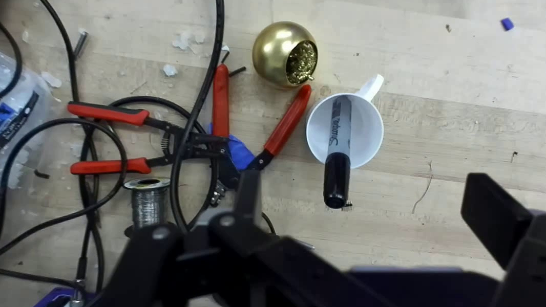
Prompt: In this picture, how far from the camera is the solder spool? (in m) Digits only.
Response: 0.412

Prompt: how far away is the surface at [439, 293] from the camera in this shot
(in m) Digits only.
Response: 0.087

